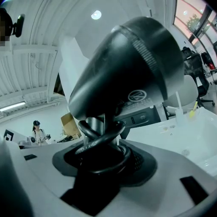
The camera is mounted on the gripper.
Question: Given 100 centimetres, is point [150, 123] nearer the camera than that?
Answer: Yes

Question: I want the one farther from the camera, point [128, 116] or the black hair dryer at pixel [127, 70].
Answer: Point [128, 116]

Question: i need the depth for point [55, 109]
A rough figure will do.
Answer: 329 centimetres

